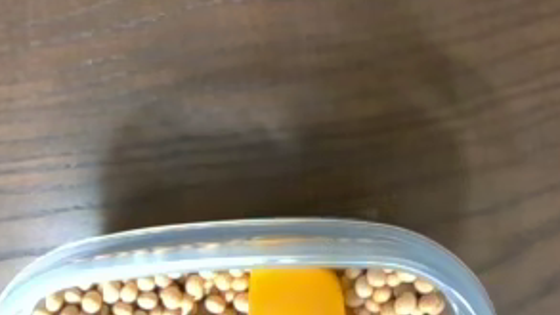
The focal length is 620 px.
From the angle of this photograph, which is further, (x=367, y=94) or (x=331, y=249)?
(x=367, y=94)

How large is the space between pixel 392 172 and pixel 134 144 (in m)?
0.105

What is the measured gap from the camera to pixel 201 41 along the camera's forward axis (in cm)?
24.0

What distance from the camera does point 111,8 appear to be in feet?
0.779

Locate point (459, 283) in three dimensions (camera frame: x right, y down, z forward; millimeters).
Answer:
(54, 37, 190)

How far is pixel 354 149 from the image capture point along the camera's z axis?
0.251 m

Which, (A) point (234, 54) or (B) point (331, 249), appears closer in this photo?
(B) point (331, 249)

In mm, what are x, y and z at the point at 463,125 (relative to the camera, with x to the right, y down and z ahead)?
(73, -13, 249)

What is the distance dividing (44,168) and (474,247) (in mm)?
180

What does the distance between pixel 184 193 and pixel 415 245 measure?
0.105 meters

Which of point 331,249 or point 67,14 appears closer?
point 331,249

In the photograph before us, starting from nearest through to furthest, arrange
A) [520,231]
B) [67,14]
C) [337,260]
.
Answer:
[337,260] < [67,14] < [520,231]

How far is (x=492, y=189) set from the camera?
0.838 ft

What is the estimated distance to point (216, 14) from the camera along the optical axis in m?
0.238

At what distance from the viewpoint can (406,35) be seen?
0.788 ft

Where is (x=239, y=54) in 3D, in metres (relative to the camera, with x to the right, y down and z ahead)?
(-0.016, -0.041, 0.242)

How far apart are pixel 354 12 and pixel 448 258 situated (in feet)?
0.332

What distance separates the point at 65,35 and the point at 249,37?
7.2 cm

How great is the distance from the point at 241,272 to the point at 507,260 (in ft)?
0.406

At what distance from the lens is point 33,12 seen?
23.8cm

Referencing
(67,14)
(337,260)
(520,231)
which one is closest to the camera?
(337,260)

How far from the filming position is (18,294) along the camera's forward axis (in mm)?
189

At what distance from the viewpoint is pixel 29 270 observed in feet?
0.628
